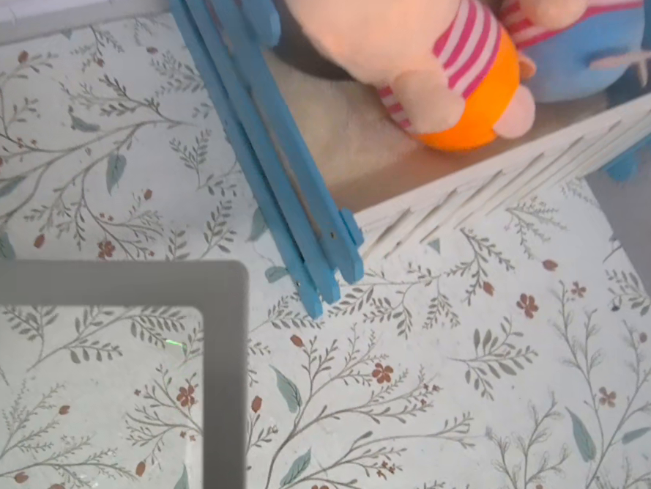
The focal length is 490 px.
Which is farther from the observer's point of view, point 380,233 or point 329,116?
point 329,116

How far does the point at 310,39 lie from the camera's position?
0.287m

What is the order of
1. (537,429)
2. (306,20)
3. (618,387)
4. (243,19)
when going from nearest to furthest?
1. (306,20)
2. (243,19)
3. (537,429)
4. (618,387)

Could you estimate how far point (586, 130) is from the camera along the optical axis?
345 mm

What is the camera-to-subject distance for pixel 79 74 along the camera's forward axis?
37.3 cm

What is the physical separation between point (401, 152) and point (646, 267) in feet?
0.808

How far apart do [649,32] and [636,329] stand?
0.201 metres

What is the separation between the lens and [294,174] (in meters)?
0.301

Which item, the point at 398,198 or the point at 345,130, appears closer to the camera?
the point at 398,198

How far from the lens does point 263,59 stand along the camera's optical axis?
30.5 cm

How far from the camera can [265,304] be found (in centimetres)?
35.5

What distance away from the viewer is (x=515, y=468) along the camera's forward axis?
369 millimetres

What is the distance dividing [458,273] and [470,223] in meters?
0.037

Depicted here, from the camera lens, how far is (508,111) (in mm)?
333

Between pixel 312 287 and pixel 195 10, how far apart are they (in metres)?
0.212

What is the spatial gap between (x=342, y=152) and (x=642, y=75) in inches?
8.04

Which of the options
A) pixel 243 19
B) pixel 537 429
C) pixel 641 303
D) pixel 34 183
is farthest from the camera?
pixel 641 303

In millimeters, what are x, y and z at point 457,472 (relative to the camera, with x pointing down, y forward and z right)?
(147, 355, 86)

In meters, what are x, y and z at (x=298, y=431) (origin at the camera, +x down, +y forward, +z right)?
(0.119, 0.331, -0.020)

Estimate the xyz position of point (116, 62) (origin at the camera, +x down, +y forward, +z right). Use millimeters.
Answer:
(-140, 386, -173)

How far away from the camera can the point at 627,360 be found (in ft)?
1.386

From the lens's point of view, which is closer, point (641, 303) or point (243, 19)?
point (243, 19)

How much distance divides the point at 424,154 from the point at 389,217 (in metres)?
0.075
